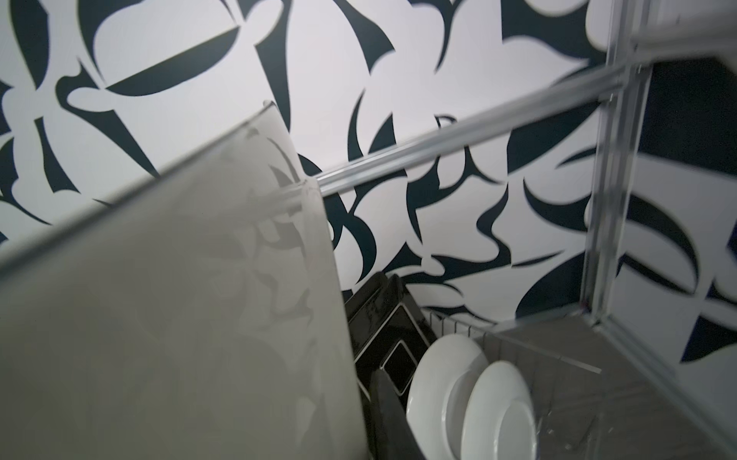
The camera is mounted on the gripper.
[request] Camera distance of pixel (381, 211)?
[reply] 47.8 centimeters.
[request] Find the depth of pixel (238, 23).
[reply] 34.3 centimeters.
[request] How far is pixel (173, 21) away from pixel (381, 211)?
[reply] 39.2 centimeters.
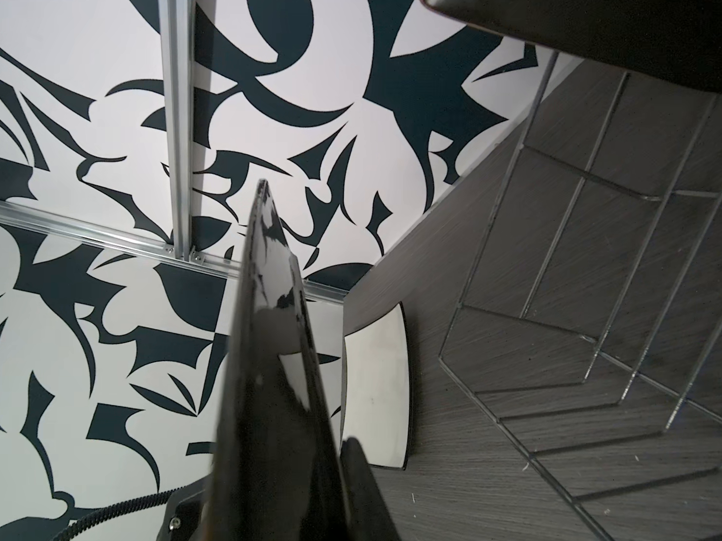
[request] Camera distance of pixel (212, 193)?
[reply] 57.1 centimeters.
[request] Find the depth of pixel (103, 157).
[reply] 49.3 centimeters.
[request] How far is pixel (103, 157) away from pixel (531, 81)?
[reply] 63.7 centimeters.
